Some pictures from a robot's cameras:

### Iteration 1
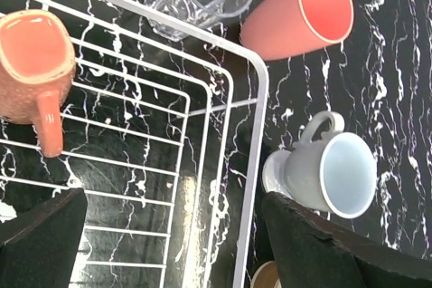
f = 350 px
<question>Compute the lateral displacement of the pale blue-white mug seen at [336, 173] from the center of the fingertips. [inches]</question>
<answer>right 7 in</answer>
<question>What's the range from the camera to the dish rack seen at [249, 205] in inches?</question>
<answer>~11 in</answer>

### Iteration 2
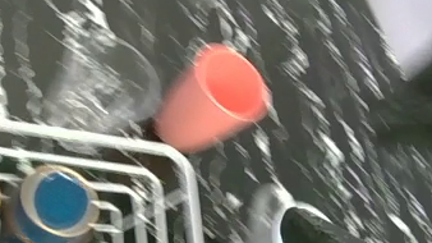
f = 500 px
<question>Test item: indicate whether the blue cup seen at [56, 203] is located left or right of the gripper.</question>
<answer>left</answer>

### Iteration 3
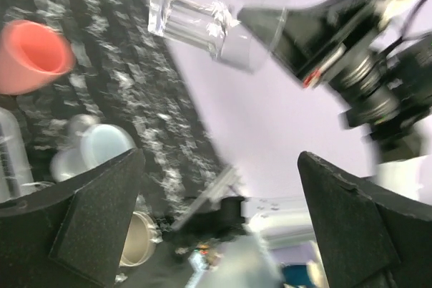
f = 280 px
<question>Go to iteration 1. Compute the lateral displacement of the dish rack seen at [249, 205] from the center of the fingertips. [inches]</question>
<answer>right 2 in</answer>
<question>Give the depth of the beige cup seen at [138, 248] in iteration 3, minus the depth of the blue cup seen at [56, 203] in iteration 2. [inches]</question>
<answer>4 in</answer>
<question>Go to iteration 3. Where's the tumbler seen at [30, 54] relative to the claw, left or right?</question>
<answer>left</answer>
